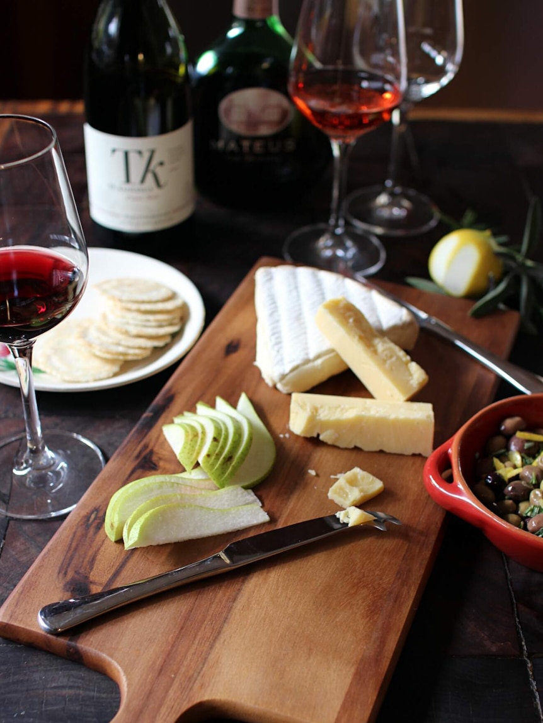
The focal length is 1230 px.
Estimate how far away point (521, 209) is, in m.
1.09
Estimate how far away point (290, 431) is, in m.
0.80
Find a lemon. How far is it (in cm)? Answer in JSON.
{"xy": [465, 262], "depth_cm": 93.8}
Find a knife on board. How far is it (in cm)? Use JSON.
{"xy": [200, 567], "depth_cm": 69.2}
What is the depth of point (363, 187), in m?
1.13
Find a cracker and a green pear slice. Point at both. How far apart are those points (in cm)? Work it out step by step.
Cracker: at (71, 357), depth ≈ 85.1 cm
Green pear slice: at (191, 523), depth ≈ 71.8 cm
Gap across the image ≈ 13.3 cm
Depth gap = 85.1 - 71.8 = 13.3 cm
Distance = √(gap across the image² + depth gap²) = √(13.3² + 13.3²) = 18.8 cm
